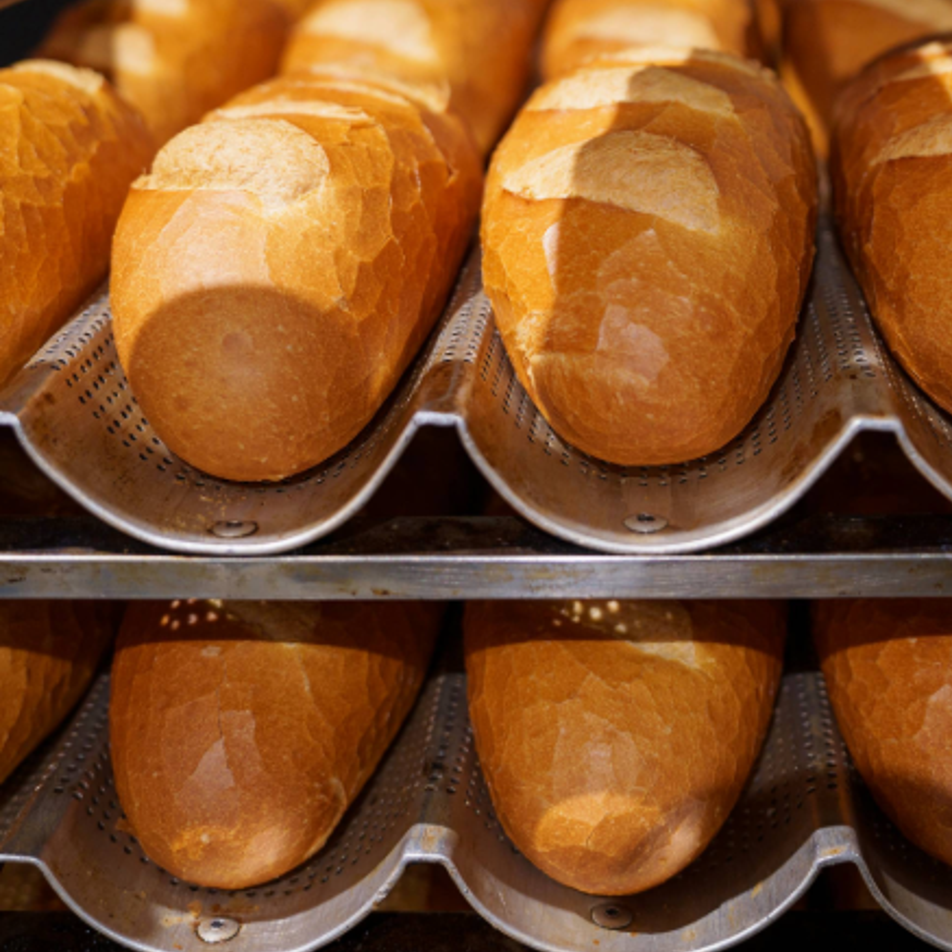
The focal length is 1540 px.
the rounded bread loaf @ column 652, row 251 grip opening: 4.1 in
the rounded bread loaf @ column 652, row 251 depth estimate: 18.5 in
